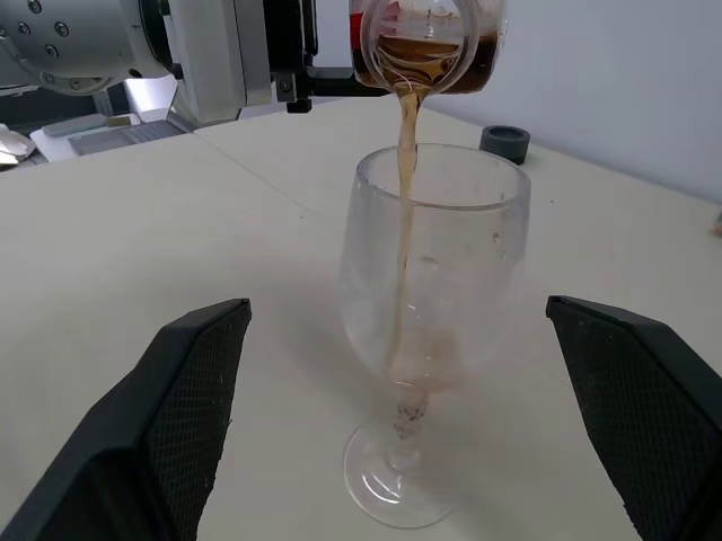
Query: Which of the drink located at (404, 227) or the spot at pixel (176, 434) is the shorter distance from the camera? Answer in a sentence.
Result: In the comparison between the drink located at (404, 227) and the spot at pixel (176, 434), the closer to the camera is the spot at pixel (176, 434).
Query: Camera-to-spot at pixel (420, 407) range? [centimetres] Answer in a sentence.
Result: Along the camera's viewing axis, the spot at pixel (420, 407) is 21.9 centimetres out.
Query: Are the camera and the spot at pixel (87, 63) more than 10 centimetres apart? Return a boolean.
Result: True
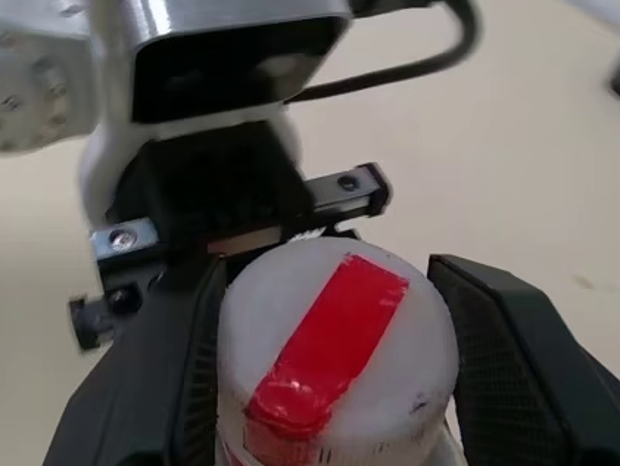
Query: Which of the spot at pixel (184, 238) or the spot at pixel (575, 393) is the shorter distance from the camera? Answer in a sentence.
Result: In the comparison between the spot at pixel (184, 238) and the spot at pixel (575, 393), the closer to the camera is the spot at pixel (575, 393).
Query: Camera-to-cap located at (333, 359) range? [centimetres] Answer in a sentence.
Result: Along the camera's viewing axis, the cap located at (333, 359) is 8.4 centimetres out.
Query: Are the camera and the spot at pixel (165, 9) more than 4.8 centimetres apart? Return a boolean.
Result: True
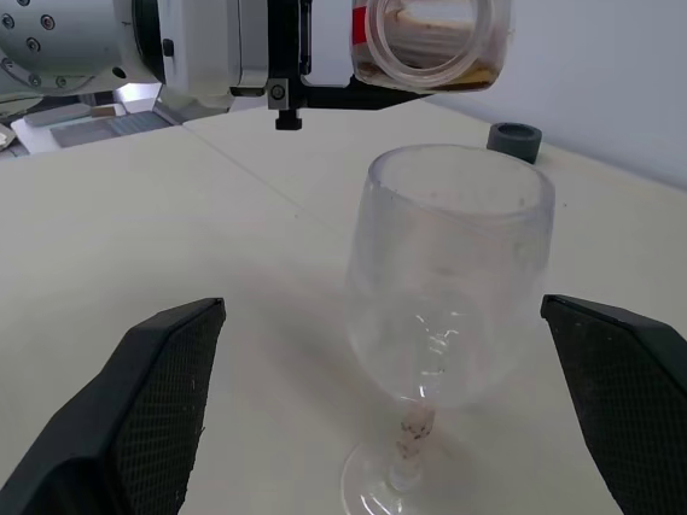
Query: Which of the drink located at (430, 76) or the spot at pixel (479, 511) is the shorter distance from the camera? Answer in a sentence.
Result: In the comparison between the drink located at (430, 76) and the spot at pixel (479, 511), the closer to the camera is the drink located at (430, 76).
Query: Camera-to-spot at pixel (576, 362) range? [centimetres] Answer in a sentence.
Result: Along the camera's viewing axis, the spot at pixel (576, 362) is 9.1 centimetres out.
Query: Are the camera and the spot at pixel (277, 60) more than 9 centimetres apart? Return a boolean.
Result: True
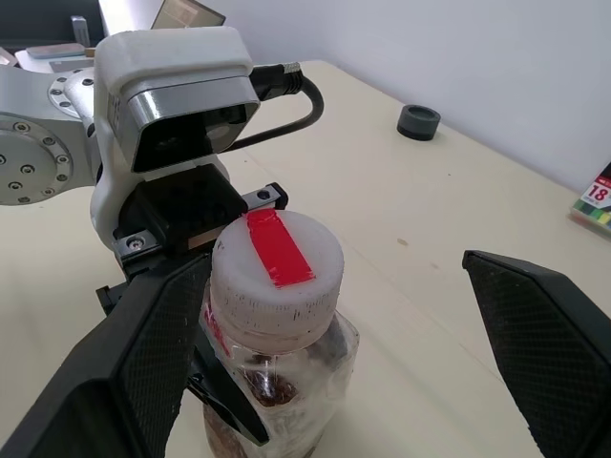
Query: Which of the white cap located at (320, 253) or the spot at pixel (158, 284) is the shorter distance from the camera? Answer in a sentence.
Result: In the comparison between the white cap located at (320, 253) and the spot at pixel (158, 284), the closer to the camera is the spot at pixel (158, 284).
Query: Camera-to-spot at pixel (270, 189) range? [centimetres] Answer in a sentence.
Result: Along the camera's viewing axis, the spot at pixel (270, 189) is 17.5 centimetres out.
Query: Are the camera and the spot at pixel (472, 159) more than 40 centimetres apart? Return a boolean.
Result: True
